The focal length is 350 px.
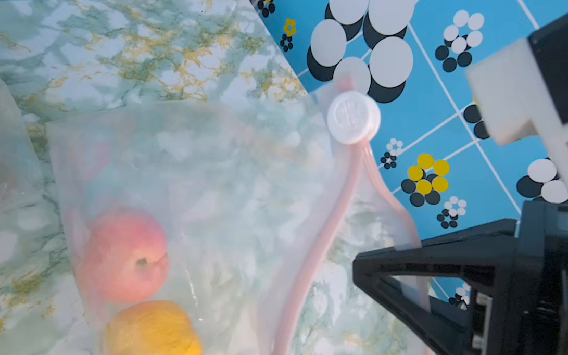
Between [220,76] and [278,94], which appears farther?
[278,94]

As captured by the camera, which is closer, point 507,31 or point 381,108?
point 507,31

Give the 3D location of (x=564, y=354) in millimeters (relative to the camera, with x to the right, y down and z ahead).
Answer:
(85, 51, 107)

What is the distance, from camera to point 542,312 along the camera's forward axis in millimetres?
132

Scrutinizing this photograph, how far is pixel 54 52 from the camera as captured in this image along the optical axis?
41.1 cm

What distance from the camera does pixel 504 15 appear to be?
527mm

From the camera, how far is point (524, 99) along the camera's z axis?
0.123 m

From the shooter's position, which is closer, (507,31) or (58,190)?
(58,190)

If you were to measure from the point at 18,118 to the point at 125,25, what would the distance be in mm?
261

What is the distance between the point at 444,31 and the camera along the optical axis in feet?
1.896

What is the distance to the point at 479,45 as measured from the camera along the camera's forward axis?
1.823 ft

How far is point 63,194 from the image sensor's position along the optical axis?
334 millimetres

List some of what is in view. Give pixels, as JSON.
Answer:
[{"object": "white slider", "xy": [353, 117]}]

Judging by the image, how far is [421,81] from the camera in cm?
62.2

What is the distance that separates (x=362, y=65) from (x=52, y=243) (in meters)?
0.567

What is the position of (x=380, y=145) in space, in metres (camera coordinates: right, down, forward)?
(0.187, -0.056, 0.702)

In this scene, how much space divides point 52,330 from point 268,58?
0.530 meters

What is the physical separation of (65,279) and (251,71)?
1.408ft
